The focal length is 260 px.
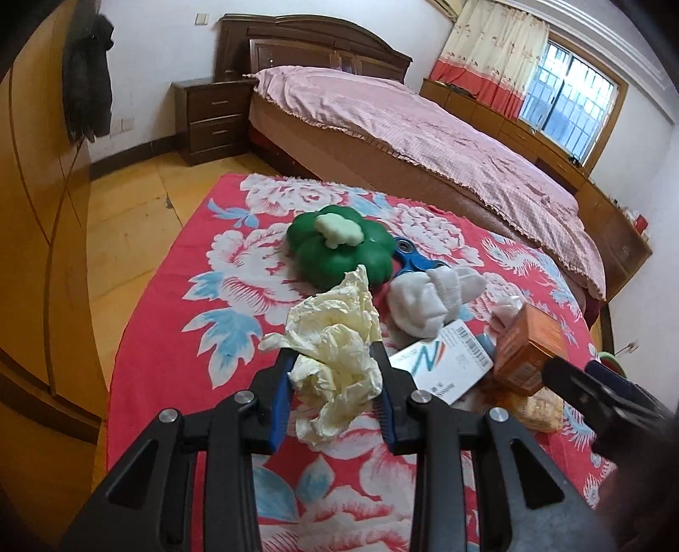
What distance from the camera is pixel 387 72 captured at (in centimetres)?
196.3

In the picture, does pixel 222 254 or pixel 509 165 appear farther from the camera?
pixel 509 165

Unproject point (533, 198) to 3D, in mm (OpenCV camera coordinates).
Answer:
(796, -332, 794)

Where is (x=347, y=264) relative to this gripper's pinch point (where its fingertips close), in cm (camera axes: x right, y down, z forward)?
(0.8, -4.7, 6.2)

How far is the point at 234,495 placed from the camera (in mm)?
39

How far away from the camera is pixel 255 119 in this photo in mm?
1241

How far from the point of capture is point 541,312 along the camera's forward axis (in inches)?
6.09

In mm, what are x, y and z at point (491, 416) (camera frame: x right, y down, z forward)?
(47, 41, 61)

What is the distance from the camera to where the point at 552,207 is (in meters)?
0.765

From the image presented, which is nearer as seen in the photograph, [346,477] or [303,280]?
[346,477]

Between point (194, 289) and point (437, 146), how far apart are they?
3.082 feet

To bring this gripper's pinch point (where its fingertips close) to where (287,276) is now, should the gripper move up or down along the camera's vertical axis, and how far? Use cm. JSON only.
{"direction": "up", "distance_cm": 3.8}

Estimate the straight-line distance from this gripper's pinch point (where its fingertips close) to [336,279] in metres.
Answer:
0.071

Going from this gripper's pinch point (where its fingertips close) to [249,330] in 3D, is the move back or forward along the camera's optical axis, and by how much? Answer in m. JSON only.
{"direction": "forward", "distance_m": 0.036}

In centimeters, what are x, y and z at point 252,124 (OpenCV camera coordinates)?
(-49.3, -92.3, 128.0)

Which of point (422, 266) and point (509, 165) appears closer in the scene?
point (422, 266)

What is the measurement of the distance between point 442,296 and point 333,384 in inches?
4.58

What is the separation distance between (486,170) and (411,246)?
0.744 metres

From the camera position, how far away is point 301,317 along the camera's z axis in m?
0.110

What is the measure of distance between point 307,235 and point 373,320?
108 mm

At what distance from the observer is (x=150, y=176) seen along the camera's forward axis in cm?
114.8

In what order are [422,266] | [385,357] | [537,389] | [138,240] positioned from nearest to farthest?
[385,357] → [537,389] → [422,266] → [138,240]

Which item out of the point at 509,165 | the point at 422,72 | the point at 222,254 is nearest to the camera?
the point at 222,254

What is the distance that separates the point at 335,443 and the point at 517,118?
3.608 m

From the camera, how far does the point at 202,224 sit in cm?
22.1

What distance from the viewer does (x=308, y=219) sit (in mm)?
212

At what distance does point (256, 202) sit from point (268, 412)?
0.236 metres
